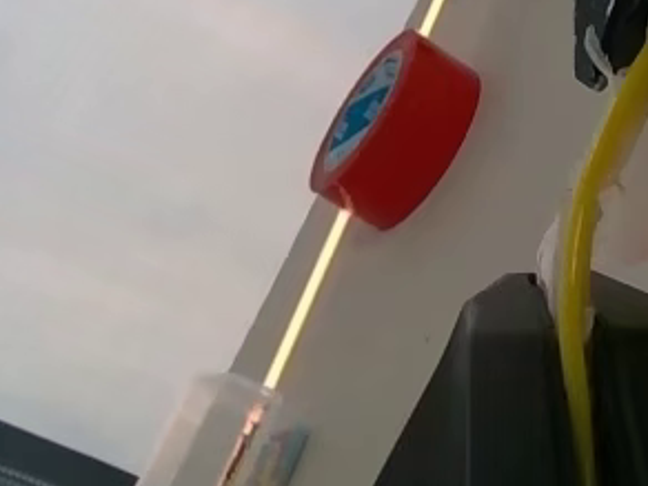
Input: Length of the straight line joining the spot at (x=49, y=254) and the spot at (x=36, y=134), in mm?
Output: 103mm.
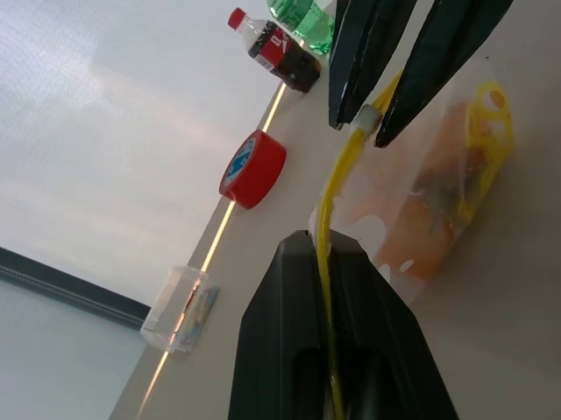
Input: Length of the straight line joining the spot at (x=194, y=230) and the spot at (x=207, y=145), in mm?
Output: 204mm.
